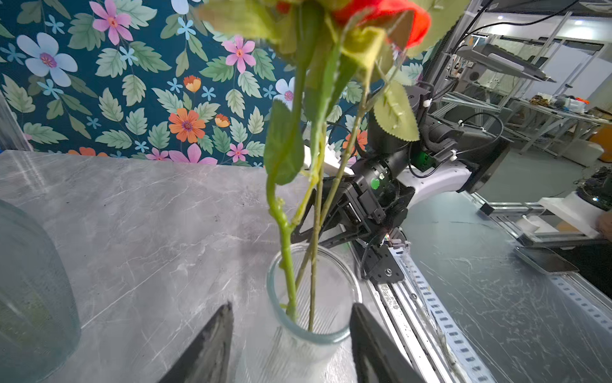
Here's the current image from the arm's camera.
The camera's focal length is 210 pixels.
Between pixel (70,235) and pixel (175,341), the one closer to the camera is pixel (175,341).
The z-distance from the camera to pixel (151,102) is 51 centimetres.
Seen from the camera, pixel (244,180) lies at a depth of 54 centimetres.
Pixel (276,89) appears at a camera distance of 56 centimetres.
